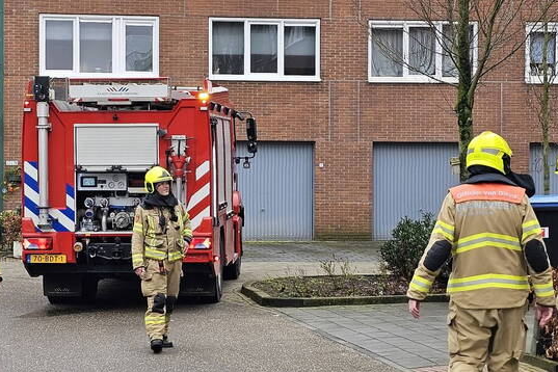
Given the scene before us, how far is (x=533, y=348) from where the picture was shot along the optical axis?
1114 cm

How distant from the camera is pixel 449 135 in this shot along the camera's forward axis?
28879 millimetres

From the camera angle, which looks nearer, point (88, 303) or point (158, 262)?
point (158, 262)

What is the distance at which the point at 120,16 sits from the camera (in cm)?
2754

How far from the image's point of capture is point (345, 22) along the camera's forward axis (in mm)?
28377

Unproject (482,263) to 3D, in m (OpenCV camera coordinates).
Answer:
(1.22, 0.46, 7.41)

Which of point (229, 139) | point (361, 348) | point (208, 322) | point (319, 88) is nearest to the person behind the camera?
point (361, 348)

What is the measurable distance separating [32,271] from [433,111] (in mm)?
15253

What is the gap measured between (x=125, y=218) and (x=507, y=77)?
51.0ft

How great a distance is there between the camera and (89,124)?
15.5m

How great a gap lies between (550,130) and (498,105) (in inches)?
52.2

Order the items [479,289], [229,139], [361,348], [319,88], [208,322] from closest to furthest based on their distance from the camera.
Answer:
1. [479,289]
2. [361,348]
3. [208,322]
4. [229,139]
5. [319,88]

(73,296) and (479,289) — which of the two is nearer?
(479,289)

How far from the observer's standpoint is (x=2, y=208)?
27282 millimetres

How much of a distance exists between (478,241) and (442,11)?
40.4ft

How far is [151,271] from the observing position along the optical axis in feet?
39.9

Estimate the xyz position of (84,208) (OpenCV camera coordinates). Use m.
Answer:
(-2.46, 0.28, 15.50)

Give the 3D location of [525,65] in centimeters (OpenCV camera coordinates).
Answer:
(567, -276, 2862)

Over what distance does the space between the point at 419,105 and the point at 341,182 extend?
2558 mm

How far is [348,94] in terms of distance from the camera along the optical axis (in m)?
28.5

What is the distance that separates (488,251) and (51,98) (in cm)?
922

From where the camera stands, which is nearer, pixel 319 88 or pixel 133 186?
pixel 133 186

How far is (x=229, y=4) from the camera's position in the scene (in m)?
28.0
